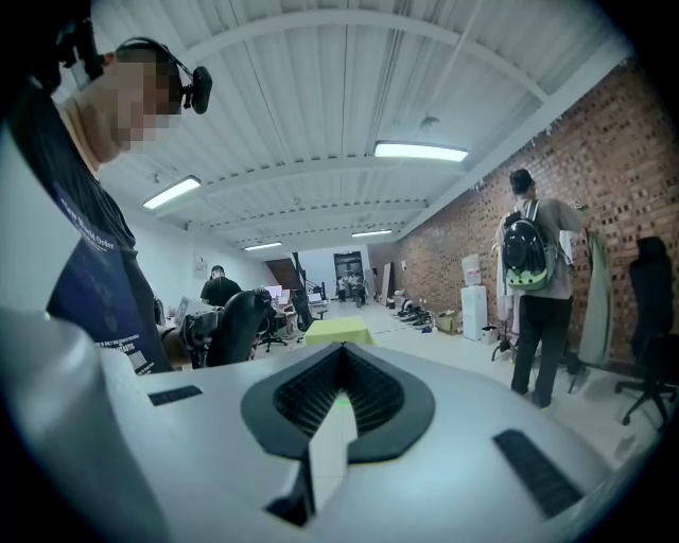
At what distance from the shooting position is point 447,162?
2.028 metres

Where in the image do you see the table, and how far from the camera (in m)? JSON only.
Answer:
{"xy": [337, 332], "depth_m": 1.427}

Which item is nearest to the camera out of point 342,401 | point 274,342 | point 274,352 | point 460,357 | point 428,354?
point 342,401

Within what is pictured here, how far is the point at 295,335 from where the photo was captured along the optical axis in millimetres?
3511

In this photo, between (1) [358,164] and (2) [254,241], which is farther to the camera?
(2) [254,241]

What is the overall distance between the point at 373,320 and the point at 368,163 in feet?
12.180

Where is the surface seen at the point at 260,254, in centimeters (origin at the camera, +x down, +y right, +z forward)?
(-45.6, -279.2, 514.3)

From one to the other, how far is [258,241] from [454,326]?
5.527 m

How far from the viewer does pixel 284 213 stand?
11.236ft

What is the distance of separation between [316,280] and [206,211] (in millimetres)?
4860

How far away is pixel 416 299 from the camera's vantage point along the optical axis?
4453 mm

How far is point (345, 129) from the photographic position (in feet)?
5.032

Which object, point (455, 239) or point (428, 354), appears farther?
point (455, 239)

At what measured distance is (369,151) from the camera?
1908 millimetres

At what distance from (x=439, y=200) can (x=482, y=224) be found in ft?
3.933

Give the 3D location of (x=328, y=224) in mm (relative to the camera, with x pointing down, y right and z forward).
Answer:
(-1226, -404, 4492)

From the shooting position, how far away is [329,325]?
1.726 m

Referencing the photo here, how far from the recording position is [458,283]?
2.686 meters
